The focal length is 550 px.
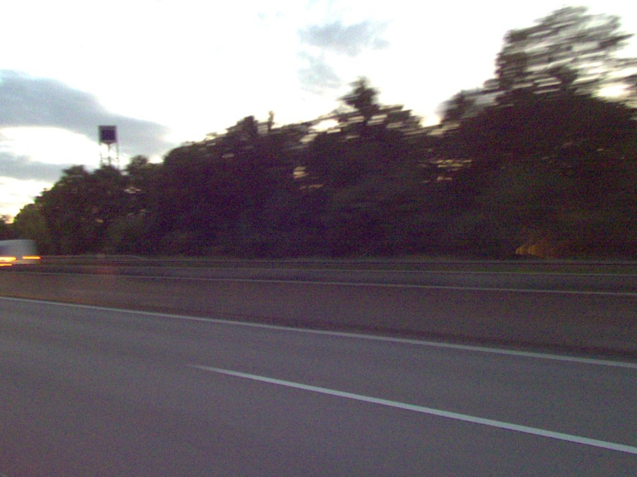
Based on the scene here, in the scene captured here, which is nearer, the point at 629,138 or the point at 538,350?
the point at 538,350

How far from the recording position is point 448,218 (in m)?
39.0

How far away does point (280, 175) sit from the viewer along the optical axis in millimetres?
43938

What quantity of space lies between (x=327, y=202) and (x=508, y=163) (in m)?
13.4

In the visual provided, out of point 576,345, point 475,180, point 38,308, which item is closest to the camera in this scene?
point 576,345

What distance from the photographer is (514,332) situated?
8.82 metres

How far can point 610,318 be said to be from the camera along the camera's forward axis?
26.8 feet

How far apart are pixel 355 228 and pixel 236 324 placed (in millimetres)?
27931

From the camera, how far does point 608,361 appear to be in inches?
299

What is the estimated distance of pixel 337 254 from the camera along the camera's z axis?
41084 millimetres

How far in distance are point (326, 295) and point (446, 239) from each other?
27.9 metres

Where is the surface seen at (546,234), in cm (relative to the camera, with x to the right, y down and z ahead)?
(1286, -20, 3280)

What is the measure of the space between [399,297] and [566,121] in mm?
30084

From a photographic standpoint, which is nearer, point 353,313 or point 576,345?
point 576,345

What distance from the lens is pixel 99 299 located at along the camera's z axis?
1558 centimetres

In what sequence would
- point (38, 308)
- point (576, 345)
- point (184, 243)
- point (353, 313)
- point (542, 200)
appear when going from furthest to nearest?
point (184, 243), point (542, 200), point (38, 308), point (353, 313), point (576, 345)

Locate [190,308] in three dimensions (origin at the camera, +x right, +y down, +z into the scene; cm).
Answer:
(-314, 168, 1315)

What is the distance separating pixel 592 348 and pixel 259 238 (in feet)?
127

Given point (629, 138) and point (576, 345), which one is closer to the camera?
point (576, 345)

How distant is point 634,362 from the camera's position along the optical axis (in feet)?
24.9

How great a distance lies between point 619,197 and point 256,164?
29947 millimetres

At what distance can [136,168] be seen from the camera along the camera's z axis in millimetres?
66560

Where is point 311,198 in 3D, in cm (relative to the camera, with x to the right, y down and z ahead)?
(-65, -330, 4614)
